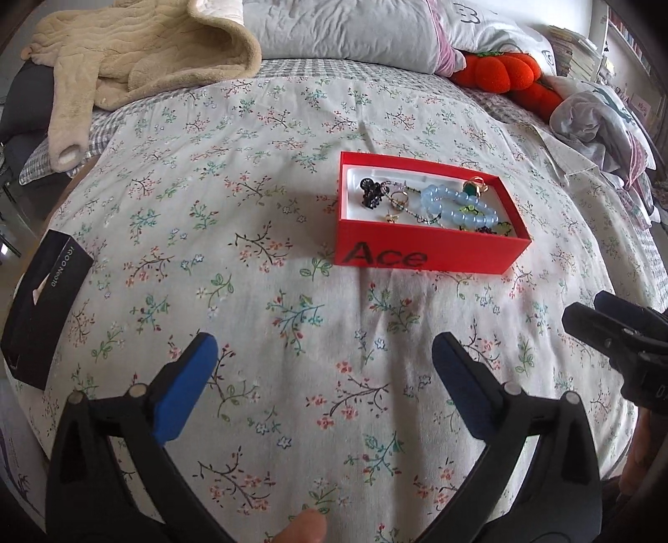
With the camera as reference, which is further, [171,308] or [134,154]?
[134,154]

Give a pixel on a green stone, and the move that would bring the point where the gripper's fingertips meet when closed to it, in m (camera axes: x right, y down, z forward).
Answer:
(473, 189), offset (0.146, -0.106, 0.080)

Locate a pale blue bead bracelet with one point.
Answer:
[457, 207]

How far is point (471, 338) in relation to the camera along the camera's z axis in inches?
7.26

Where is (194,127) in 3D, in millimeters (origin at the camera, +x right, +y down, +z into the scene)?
(-243, -258, 394)

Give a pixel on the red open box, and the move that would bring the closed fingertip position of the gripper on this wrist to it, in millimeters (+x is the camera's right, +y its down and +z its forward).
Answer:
(422, 247), offset (79, -48, 63)

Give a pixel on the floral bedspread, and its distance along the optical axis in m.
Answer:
(259, 293), 0.209 m

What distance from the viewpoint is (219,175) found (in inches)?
11.30

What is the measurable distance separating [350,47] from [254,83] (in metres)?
0.35

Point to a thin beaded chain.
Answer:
(407, 203)

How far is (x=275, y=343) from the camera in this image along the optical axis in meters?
0.19

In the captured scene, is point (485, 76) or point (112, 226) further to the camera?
point (485, 76)

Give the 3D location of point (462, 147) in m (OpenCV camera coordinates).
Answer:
(0.249, -0.206, 0.375)

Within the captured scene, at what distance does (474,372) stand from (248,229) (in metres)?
0.22

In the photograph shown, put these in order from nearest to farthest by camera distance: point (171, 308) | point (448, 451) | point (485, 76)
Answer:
point (448, 451) < point (171, 308) < point (485, 76)

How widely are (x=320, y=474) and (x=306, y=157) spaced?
32.4cm

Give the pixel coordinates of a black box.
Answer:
[42,318]

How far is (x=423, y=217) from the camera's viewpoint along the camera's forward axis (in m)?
0.21

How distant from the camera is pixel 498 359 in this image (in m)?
0.17

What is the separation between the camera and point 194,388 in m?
0.08

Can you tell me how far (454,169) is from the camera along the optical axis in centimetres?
22.6

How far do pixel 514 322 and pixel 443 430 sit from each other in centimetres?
12.9

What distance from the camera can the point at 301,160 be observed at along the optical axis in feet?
0.98
